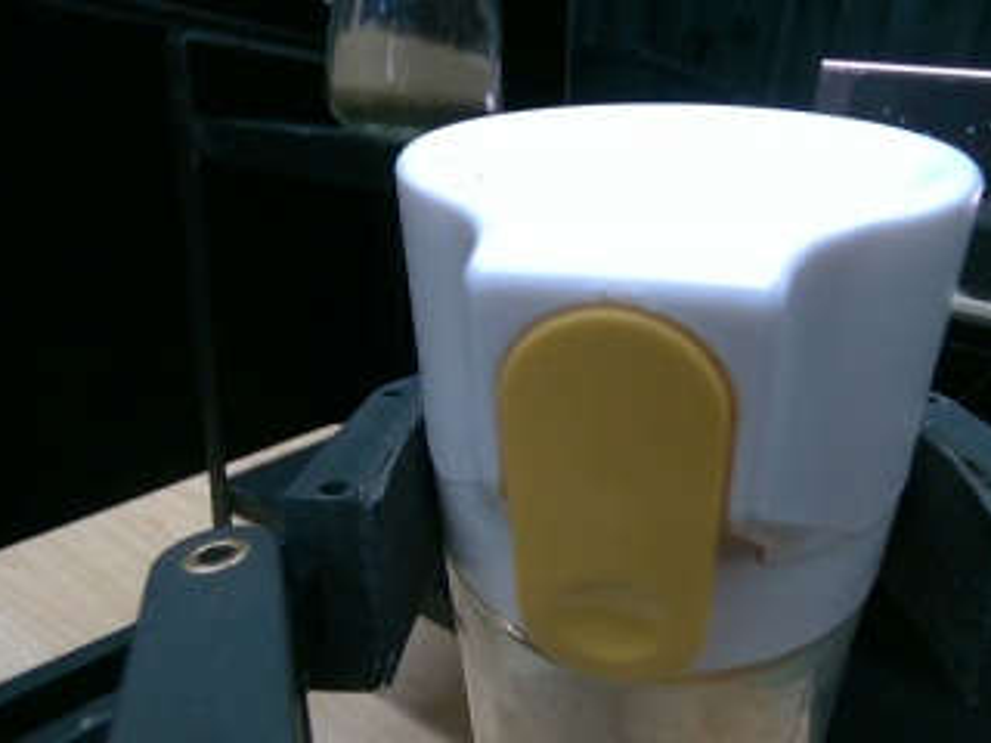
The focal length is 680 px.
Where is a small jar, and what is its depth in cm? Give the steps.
Location: (413, 47)
Endpoints: (329, 65), (497, 65)
Size in pixels = 497 − 329 = 168 px
True size ≈ 5.6 cm
Depth = focal length × true size / size in pixels = 680 × 5.6 / 168 = 22.7 cm
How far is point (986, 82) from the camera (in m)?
1.477
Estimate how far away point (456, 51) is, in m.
0.223
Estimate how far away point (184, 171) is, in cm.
26.2
